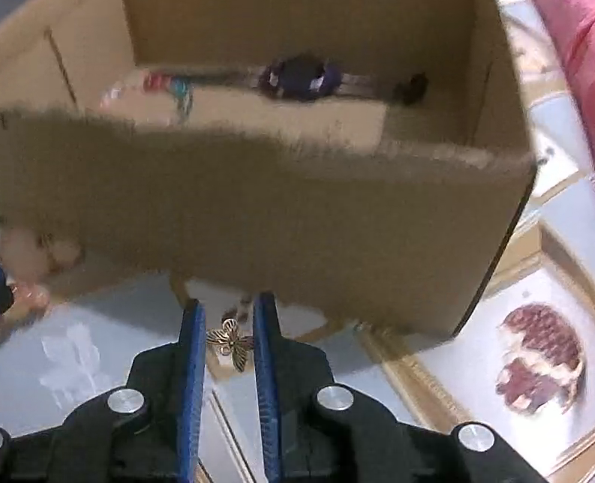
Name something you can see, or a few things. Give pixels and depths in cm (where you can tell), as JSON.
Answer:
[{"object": "small gold butterfly charm", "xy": [229, 343]}, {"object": "cardboard box", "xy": [231, 223], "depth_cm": 18.7}]

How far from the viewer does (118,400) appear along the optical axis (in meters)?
0.08

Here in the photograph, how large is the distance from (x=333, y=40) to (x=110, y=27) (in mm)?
189

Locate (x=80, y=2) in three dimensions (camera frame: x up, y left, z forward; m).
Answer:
(0.186, 0.164, 0.294)

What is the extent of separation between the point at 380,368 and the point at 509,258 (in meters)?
0.10

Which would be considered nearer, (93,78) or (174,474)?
(174,474)

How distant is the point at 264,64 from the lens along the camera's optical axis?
366 millimetres

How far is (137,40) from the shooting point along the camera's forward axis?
37.5 centimetres

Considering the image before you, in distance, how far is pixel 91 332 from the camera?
222 millimetres

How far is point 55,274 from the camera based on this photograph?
24.7 cm

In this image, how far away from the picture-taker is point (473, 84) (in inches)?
10.76

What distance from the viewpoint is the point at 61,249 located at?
0.26m

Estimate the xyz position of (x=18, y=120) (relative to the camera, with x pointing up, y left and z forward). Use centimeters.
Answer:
(5.3, 12.3, 17.2)

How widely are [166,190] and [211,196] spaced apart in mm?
21

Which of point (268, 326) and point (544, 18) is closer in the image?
point (268, 326)

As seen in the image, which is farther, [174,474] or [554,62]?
[554,62]

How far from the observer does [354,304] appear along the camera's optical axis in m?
0.21

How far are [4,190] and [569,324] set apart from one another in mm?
328
